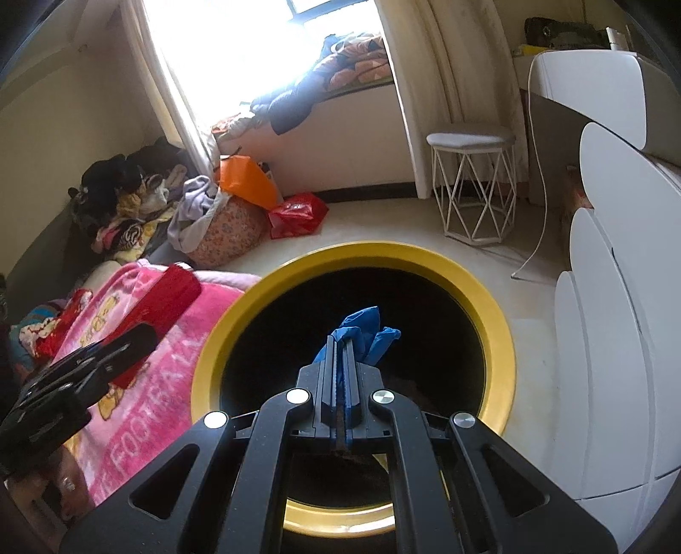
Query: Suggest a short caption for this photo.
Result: Blue item held over a round container
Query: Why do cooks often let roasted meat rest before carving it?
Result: Resting helps the meat hold on to its juices when it is cut.
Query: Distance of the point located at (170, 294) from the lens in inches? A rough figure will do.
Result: About 6 inches.
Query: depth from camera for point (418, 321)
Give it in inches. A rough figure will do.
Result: It's 10 inches away.
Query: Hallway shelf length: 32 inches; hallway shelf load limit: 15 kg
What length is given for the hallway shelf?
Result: The hallway shelf is given as 32 inches long.
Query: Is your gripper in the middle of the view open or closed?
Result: It is closed on a crumpled blue item.
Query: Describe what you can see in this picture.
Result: A black gripper holds a crumpled blue item over a dark round container with a yellow rim, in a bright room with a pink blanket, piles of clothes, a stool and white furniture.
